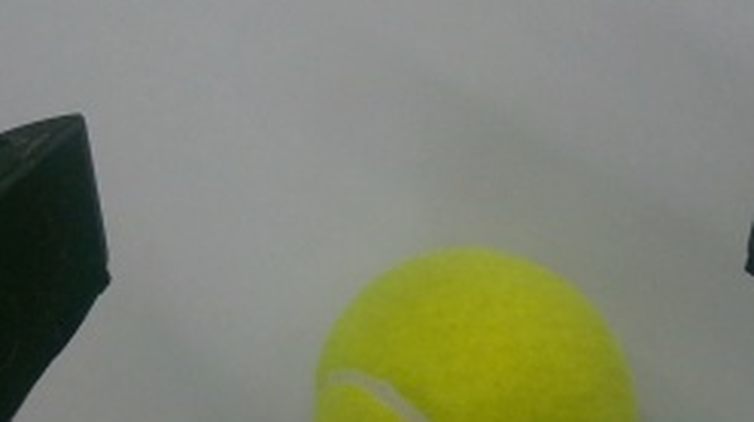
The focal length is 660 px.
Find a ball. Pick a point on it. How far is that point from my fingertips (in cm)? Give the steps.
Where the fingertips would meet: pixel (431, 186), depth ≈ 11.2 cm
Ball: pixel (478, 384), depth ≈ 11.2 cm
Ahead = object depth - fingertip depth = 11.2 - 11.2 = 0.0 cm
Right of the fingertips ≈ 0.8 cm
Down from the fingertips ≈ 3.3 cm
Distance = sqrt(ahead^2 + right^2 + down^2) = sqrt(0.0^2 + 0.8^2 + 3.3^2) = 3.4 cm
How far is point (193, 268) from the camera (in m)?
0.20
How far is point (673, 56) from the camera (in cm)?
19.6
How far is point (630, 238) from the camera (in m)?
0.18
